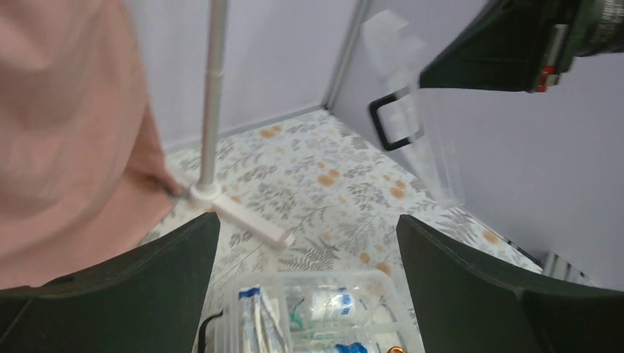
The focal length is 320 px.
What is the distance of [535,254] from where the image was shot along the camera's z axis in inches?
30.73

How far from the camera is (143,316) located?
8.3 cm

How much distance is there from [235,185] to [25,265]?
1.161 ft

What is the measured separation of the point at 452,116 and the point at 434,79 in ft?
1.961

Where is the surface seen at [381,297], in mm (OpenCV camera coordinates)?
(88, 153, 410)

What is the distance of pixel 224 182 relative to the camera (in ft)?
2.096

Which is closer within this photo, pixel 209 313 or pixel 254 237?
pixel 209 313

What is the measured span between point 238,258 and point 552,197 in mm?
707

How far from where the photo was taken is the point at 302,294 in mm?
365

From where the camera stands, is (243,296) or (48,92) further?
(243,296)

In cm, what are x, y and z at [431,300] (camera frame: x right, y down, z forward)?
(4.1, 4.2, 10.9)

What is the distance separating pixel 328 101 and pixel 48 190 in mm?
832

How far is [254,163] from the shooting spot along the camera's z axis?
710 mm

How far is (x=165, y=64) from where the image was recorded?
22.19 inches

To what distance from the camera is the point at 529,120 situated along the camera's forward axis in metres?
0.699

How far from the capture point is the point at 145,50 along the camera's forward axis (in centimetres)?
52.0

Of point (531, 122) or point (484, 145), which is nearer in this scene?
point (531, 122)

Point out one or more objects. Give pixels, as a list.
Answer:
- clear lid (436, 140)
